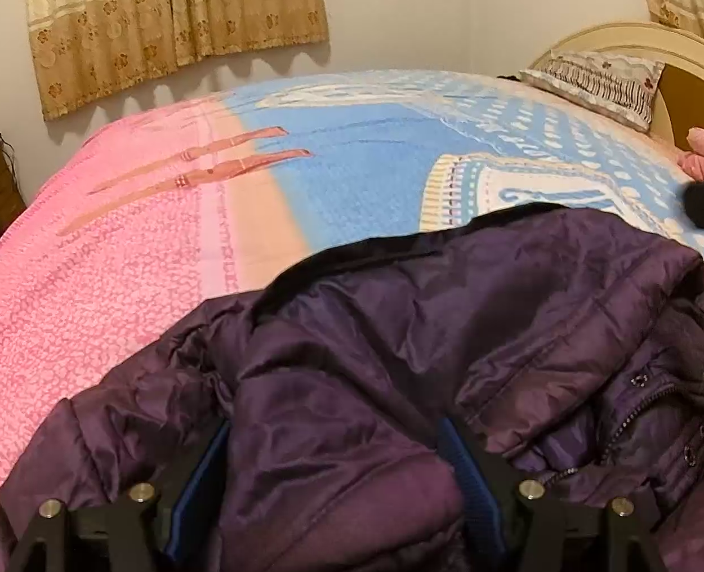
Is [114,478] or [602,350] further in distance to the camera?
[602,350]

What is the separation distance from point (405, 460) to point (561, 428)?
0.07 meters

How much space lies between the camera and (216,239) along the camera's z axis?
227 millimetres

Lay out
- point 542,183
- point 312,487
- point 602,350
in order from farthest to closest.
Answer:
point 542,183 > point 602,350 > point 312,487

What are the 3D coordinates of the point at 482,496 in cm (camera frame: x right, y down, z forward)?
(3.1, 4.6, 6.3)

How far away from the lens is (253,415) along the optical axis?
85 millimetres

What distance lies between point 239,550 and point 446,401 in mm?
77

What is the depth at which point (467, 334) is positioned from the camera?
0.392ft

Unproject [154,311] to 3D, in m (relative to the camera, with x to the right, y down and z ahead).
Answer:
(-0.112, 0.012, 0.172)

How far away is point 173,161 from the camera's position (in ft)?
1.24

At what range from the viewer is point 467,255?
0.483 ft

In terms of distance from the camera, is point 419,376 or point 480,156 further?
point 480,156

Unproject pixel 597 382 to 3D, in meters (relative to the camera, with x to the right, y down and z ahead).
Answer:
(0.095, 0.033, 0.104)

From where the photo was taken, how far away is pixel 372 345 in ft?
0.38

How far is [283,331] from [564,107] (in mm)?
1075

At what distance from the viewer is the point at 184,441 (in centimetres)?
8.7

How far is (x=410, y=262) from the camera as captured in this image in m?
0.15

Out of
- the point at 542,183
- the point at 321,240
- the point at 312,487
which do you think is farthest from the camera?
the point at 542,183

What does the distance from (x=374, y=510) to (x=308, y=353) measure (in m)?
0.05

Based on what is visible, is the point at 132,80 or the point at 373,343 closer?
the point at 373,343

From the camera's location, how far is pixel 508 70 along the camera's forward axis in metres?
1.52

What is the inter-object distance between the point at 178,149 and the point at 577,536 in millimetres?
538

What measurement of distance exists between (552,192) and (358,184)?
187mm
